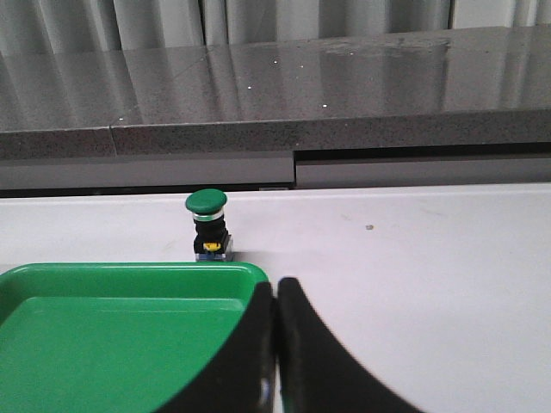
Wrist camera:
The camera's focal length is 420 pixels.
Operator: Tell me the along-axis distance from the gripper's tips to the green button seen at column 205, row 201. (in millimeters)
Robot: 259 mm
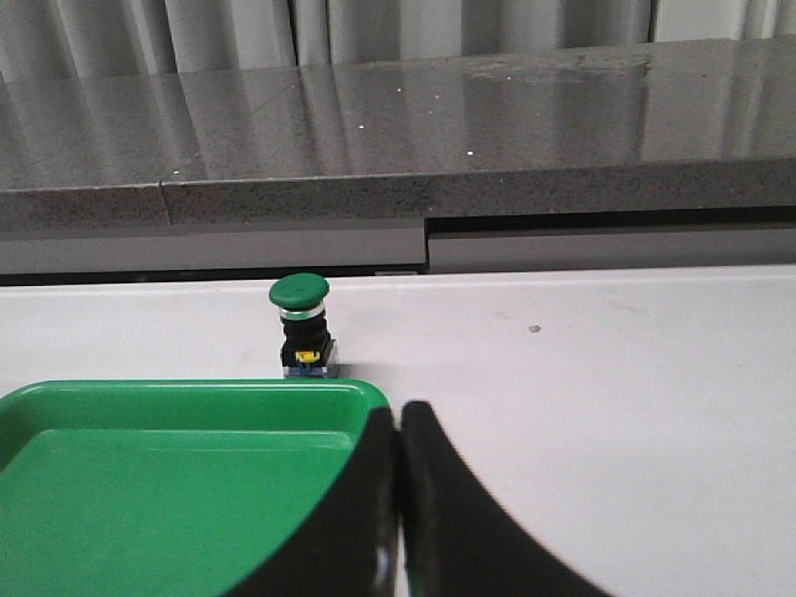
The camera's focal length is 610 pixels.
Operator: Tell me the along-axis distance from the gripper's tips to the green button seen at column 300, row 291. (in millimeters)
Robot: 259 mm
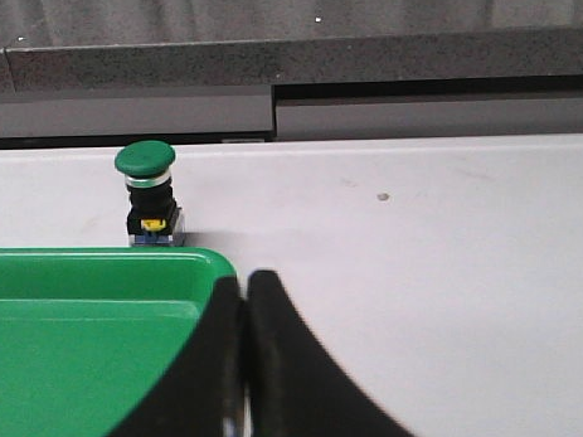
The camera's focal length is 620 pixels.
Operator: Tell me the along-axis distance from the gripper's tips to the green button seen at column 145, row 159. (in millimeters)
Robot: 260 mm
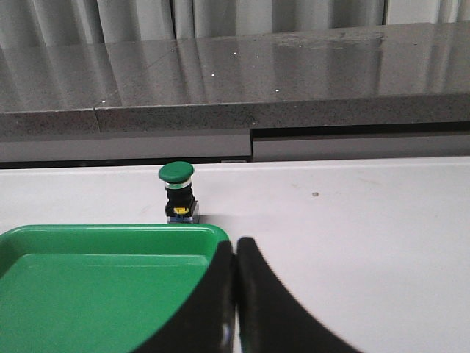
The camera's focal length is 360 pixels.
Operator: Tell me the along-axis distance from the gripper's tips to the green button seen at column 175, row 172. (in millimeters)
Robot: 259 mm
